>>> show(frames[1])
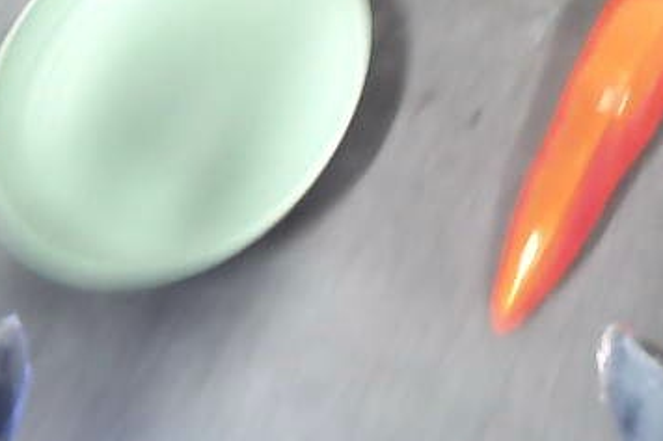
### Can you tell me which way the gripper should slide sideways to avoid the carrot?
Left.

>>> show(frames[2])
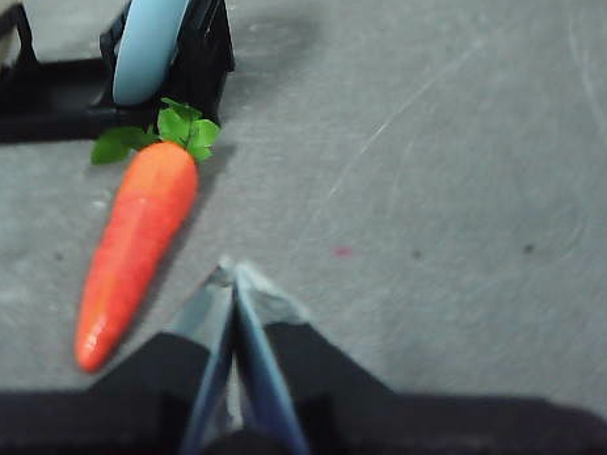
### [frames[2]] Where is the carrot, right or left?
Left.

